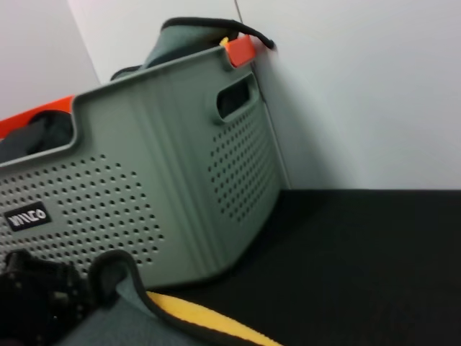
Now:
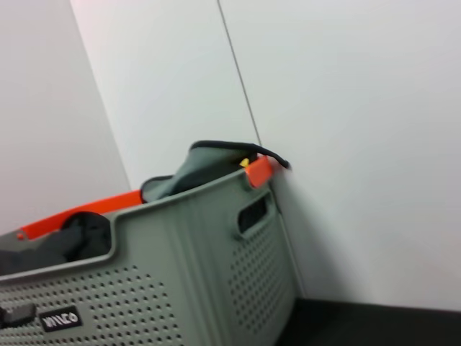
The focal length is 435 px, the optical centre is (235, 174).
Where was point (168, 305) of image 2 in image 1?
[142, 195]
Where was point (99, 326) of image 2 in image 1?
[69, 222]
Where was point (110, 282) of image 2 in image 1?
[77, 174]
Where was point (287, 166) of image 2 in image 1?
[271, 47]
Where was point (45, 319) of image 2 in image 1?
[11, 218]
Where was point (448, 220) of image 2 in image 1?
[449, 93]
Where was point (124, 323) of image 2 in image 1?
[97, 216]
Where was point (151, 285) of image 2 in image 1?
[123, 175]
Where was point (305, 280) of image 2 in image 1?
[291, 171]
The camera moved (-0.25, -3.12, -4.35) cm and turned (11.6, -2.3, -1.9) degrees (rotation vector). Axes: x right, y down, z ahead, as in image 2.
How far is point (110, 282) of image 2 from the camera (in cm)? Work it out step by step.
In image 1: (77, 174)
Lens distortion: small
Corrected for the turn = (77, 174) rotated by (-11.6, 2.3, 1.9) degrees = (92, 258)
Disparity in y = 258 − 282 = -24 px
Pixels from centre = 258 − 174 = 84 px
Depth = (focal length × move down − pixels from centre × move ahead) / disparity = (435 × (-3.12) − 84 × (-4.35)) / (-24) = (-1357.2 − (-365.4)) / (-24) = -991.8 / (-24) = 41.3 cm
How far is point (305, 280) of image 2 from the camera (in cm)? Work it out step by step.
In image 1: (291, 171)
Lens distortion: small
Corrected for the turn = (291, 171) rotated by (-11.6, 2.3, 1.9) degrees = (309, 263)
Disparity in y = 263 − 280 = -17 px
Pixels from centre = 263 − 174 = 89 px
Depth = (focal length × move down − pixels from centre × move ahead) / disparity = (435 × (-3.12) − 89 × (-4.35)) / (-17) = (-1357.2 − (-387.15)) / (-17) = -970.05 / (-17) = 57.1 cm
